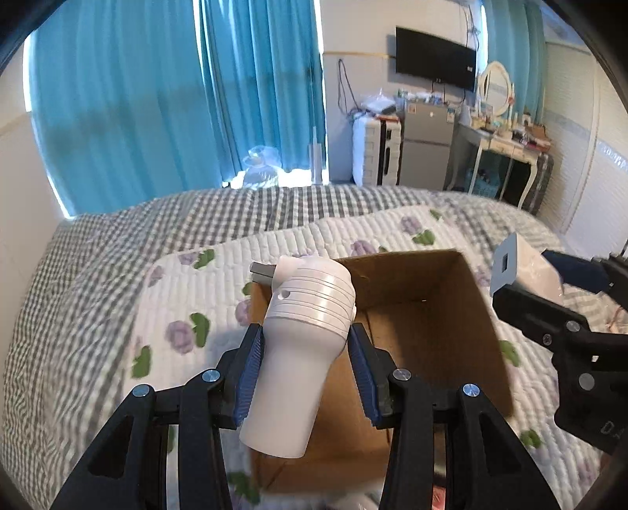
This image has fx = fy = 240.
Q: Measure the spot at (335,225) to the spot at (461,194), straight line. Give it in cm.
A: 34.7 centimetres
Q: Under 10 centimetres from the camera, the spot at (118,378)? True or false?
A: false
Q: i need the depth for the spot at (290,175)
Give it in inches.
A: 81.0 inches
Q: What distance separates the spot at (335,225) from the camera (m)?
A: 0.387 metres
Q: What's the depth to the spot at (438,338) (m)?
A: 0.257 metres
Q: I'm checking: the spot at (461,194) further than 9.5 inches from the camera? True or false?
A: true
